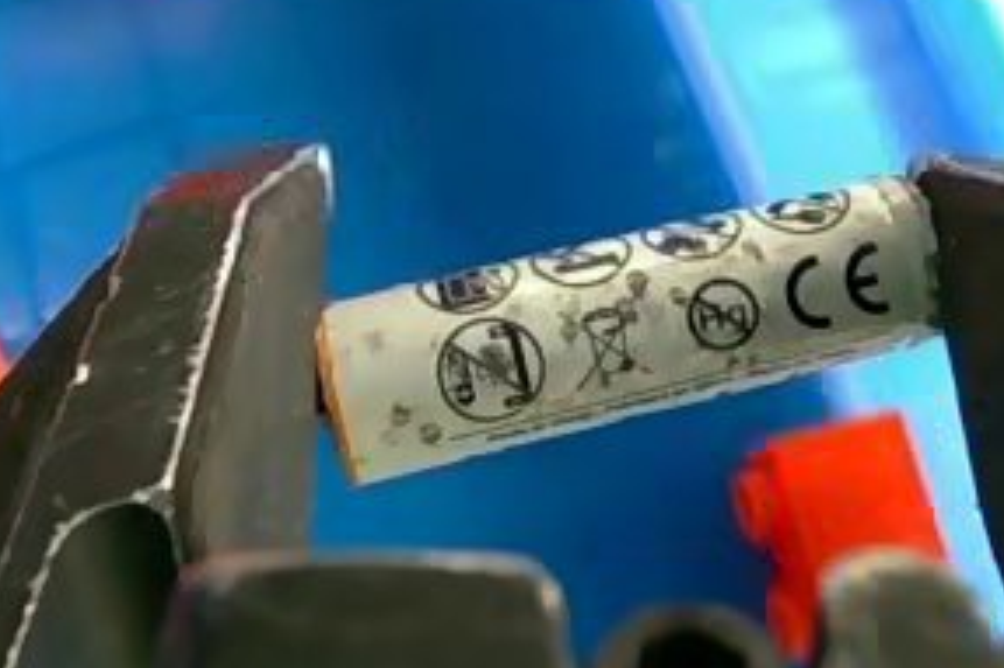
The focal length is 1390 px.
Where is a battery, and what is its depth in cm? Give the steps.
Location: (627, 327)
Edges: (326, 400), (931, 249)
Size in the image = sqrt((931 - 326)**2 + (400 - 249)**2) = 624 px
True size ~ 4.7 cm
Depth = focal length * true size / size in the image = 1390 * 4.7 / 624 = 10.5 cm
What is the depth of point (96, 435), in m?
0.07
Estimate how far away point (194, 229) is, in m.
0.09
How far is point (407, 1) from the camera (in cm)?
20.3
